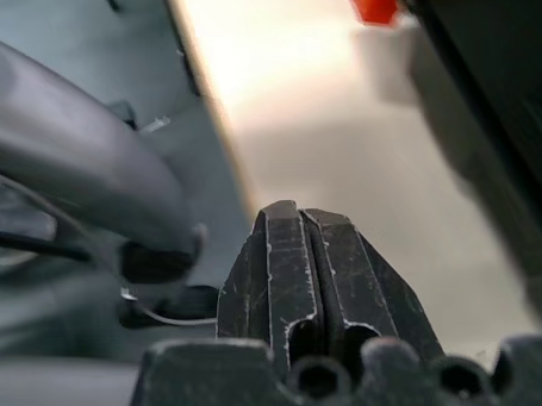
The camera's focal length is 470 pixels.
Looking at point (528, 374) and point (114, 172), the one further back is point (114, 172).
Point (5, 162) and point (323, 167) sit about 11 in from each other.
Point (5, 162) appears at a camera distance of 13 in.
Point (409, 157) lies at roughly 6 in from the camera.
The distance of point (409, 157) from point (505, 287) is about 2 in.
Point (323, 167) is at a depth of 6 in.
